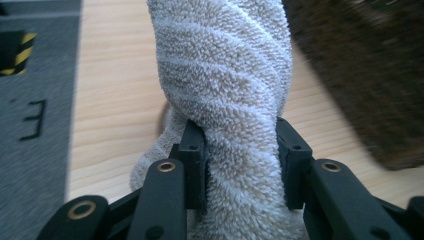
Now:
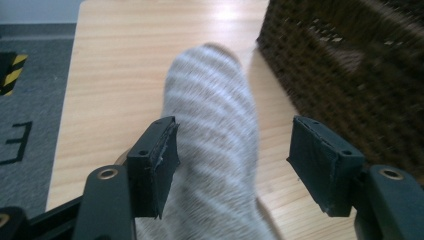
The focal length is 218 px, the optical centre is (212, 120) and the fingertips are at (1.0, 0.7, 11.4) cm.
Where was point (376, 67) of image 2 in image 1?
[411, 16]
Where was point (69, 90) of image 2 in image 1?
[80, 63]
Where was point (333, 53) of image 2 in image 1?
[361, 5]
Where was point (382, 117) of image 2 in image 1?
[415, 71]
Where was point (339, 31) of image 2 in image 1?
out of view
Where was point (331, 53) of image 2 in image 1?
[359, 6]
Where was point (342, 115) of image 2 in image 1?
[367, 74]
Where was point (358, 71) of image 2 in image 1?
[389, 23]
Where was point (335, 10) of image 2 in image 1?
out of view
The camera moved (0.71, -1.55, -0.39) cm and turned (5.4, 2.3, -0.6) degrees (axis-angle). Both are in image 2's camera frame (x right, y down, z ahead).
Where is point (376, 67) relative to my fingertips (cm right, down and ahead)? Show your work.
In image 1: (411, 16)
Lens distortion: small
Corrected for the turn = (411, 16) rotated by (-5.4, -2.3, 0.6) degrees = (389, 45)
Shift in y = 45 - 67 = -22 px
Pixels from centre = 45 - 120 = -75 px
Depth = (focal length * move down - pixels from centre * move ahead) / shift = (218 * (-1.55) - (-75) * (-0.39)) / (-22) = (-337.9 - 29.25) / (-22) = -367.15 / (-22) = 16.7 cm
Right of the camera = (x - centre x) * depth / focal length = (376 - 212) * 16.7 / 218 = 12.6 cm
Down from the camera = (y - centre y) * depth / focal length = (67 - 120) * 16.7 / 218 = -4.1 cm
Offset = (right, down, depth) - fingertips = (12.6, -4.1, 16.7) - (1.0, 0.7, 11.4) = (11.6, -4.8, 5.3) cm
Between the fingers? no
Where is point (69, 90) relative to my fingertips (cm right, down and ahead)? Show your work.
In image 1: (80, 63)
Lens distortion: small
Corrected for the turn = (80, 63) rotated by (-5.4, -2.3, 0.6) degrees = (71, 82)
Shift in y = 82 - 90 = -8 px, too small to triangulate
Depth ≈ 22.9 cm
Right of the camera ≈ -15.2 cm
Down from the camera ≈ -3.2 cm
Offset = (right, down, depth) - fingertips = (-15.2, -3.2, 22.9) - (1.0, 0.7, 11.4) = (-16.2, -3.9, 11.5) cm
Between the fingers? no
